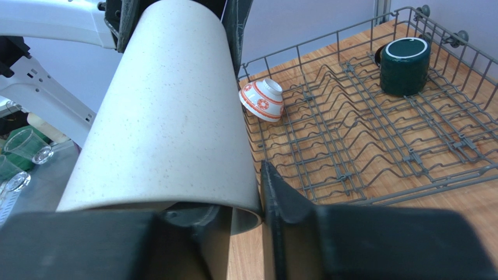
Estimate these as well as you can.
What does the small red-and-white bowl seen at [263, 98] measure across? about 10.1 cm
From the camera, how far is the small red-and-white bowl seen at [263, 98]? about 53.5 cm
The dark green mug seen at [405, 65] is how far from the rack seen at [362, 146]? about 17.5 cm
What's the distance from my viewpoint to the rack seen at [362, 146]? about 49.2 cm
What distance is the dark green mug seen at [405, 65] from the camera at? about 47.8 cm
